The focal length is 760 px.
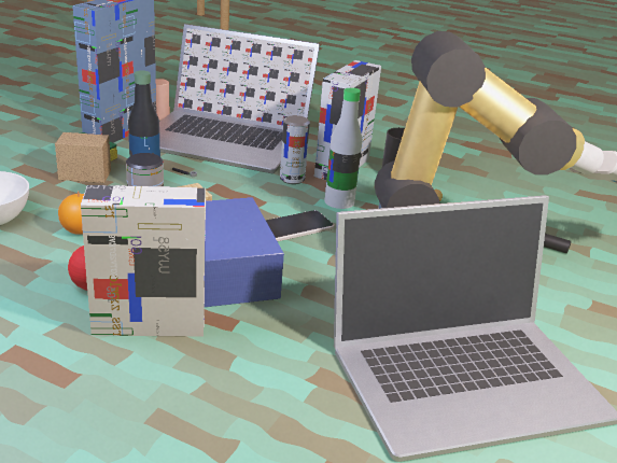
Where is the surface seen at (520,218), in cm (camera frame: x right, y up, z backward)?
(31.1, 1.9, -113.9)

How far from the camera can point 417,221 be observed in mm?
1086

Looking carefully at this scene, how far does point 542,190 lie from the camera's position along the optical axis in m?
1.662

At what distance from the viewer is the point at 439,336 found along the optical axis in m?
1.148

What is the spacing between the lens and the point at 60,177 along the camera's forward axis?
152.2 cm

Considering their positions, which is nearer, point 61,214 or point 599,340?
point 599,340

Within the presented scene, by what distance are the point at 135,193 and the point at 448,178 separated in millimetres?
843

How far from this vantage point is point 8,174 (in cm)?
140.0

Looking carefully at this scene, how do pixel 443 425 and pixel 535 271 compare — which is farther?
pixel 535 271

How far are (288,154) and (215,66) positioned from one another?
0.408m

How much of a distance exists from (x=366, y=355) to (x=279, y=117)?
86.6cm

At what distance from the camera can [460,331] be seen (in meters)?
1.163

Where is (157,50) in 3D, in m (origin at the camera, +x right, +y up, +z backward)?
(-0.462, 0.556, -2.342)

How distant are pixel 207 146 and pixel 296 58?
0.992ft

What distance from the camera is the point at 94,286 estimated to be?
3.466 ft

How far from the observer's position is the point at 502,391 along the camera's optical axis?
105.0 centimetres

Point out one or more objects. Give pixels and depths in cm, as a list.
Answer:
- laptop (453, 328): 115.8 cm
- phone (298, 225): 142.1 cm
- box (144, 260): 104.3 cm

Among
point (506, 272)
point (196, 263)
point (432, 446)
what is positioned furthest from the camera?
point (506, 272)
